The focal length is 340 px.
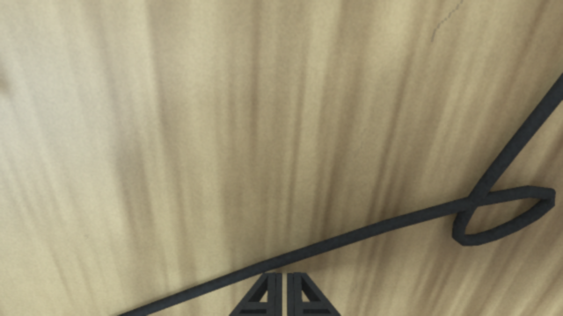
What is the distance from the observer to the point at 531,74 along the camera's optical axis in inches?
3.31

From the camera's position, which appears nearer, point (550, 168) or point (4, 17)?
point (4, 17)

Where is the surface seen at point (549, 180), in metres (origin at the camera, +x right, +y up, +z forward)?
(0.080, -0.007, 0.101)

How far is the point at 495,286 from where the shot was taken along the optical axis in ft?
0.408

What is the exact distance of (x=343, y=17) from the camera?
7.6 centimetres

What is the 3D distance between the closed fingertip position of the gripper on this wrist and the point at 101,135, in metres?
0.072

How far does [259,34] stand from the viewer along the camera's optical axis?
0.078 metres

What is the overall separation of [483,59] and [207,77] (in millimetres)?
67

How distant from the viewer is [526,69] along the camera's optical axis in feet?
0.274

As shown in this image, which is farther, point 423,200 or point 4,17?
point 423,200

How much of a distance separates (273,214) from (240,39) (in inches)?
2.07

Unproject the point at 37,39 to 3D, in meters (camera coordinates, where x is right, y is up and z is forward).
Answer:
(-0.056, 0.027, 0.077)

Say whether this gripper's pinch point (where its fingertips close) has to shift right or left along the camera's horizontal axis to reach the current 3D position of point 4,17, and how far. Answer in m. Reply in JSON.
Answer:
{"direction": "left", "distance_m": 0.062}

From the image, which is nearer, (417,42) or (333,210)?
(417,42)

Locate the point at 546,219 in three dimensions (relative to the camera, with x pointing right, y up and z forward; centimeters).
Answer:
(8.5, -2.0, 10.8)

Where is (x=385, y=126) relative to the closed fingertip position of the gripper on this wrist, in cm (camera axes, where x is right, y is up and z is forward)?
(2.7, 4.9, -2.3)

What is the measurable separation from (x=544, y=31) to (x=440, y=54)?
0.079ft

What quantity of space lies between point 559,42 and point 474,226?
2.26 inches

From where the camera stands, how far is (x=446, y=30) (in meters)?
0.078

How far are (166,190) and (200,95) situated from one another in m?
0.032

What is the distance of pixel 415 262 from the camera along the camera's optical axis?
0.117 meters

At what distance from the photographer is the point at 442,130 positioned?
0.091m

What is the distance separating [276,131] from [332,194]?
0.027 metres

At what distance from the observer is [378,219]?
107 millimetres
